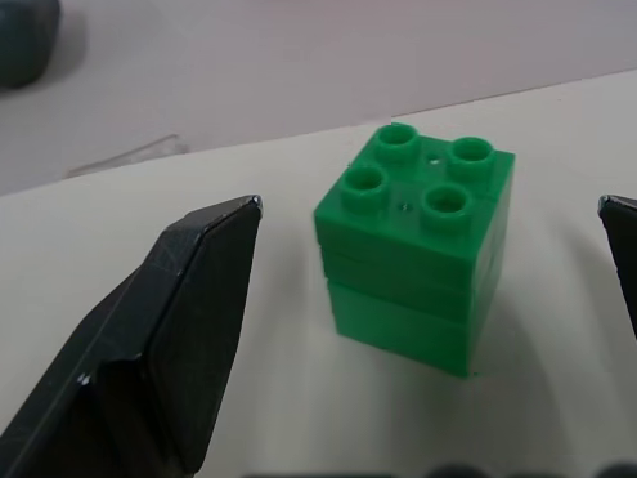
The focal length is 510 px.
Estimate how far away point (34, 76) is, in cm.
23.0
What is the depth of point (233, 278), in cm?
8.6
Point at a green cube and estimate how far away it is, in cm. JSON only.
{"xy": [418, 246], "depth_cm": 8.8}
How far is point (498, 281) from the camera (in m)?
0.124
